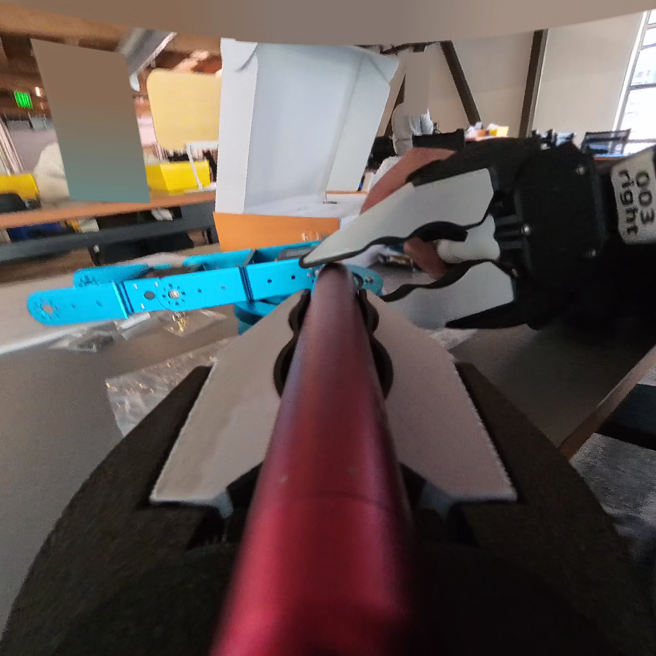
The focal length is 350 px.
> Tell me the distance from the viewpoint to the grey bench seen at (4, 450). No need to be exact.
25cm
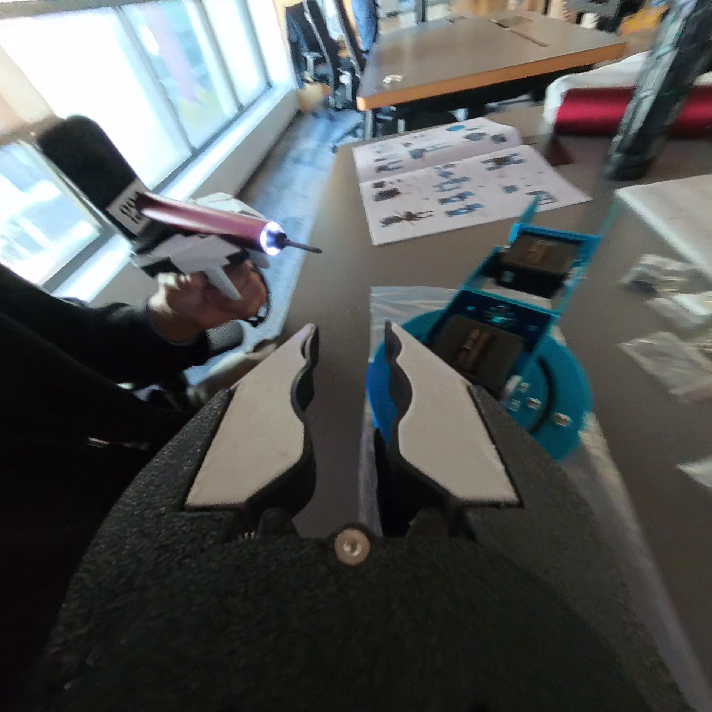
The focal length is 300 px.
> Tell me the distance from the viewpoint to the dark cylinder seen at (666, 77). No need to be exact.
33cm
